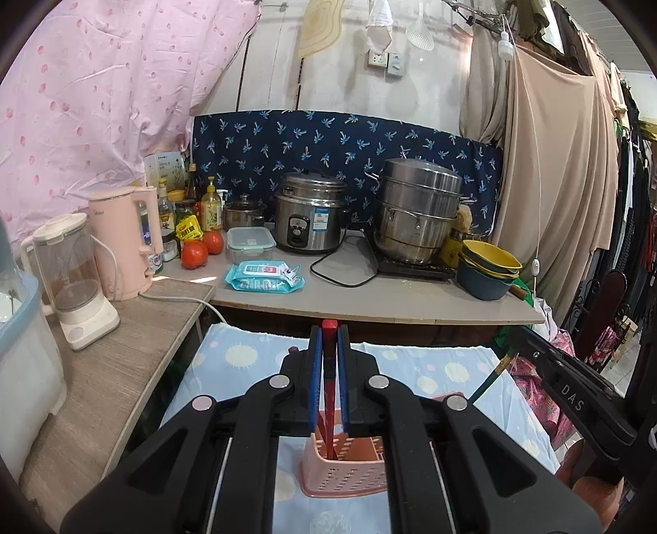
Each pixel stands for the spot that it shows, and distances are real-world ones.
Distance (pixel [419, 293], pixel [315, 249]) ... 370 mm
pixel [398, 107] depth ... 981 mm
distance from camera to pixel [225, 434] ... 56 mm
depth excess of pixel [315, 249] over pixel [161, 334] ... 462 mm
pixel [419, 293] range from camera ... 719 mm
